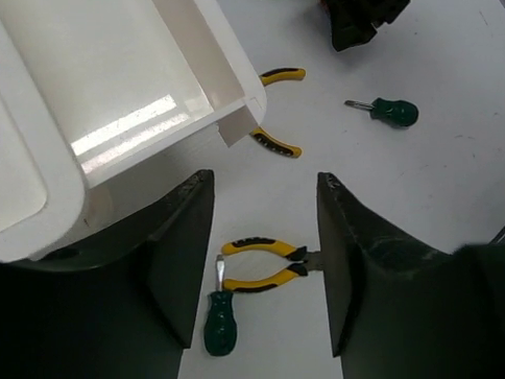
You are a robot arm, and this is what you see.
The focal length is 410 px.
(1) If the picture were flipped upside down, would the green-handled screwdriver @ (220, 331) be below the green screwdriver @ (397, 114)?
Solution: no
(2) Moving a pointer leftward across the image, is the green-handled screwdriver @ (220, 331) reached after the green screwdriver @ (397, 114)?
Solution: yes
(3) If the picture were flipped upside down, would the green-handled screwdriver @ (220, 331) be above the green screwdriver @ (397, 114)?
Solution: yes
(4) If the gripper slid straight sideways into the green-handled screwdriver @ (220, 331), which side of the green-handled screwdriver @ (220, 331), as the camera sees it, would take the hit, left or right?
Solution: right
